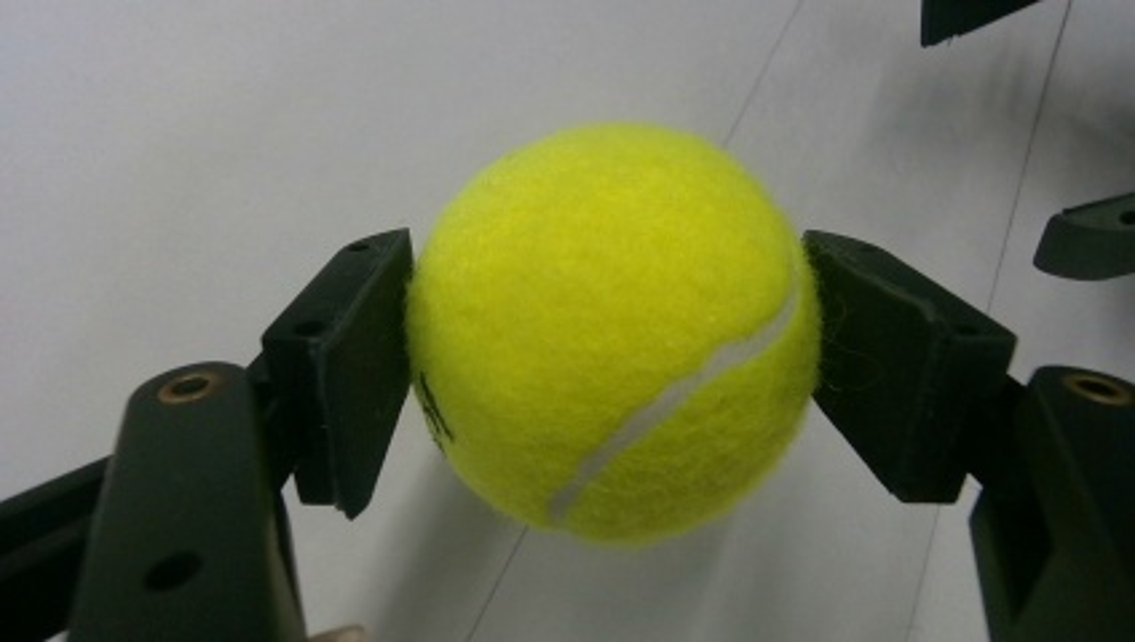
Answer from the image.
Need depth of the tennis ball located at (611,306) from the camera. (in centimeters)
7.7 centimeters
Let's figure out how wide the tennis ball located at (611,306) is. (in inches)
2.5 inches
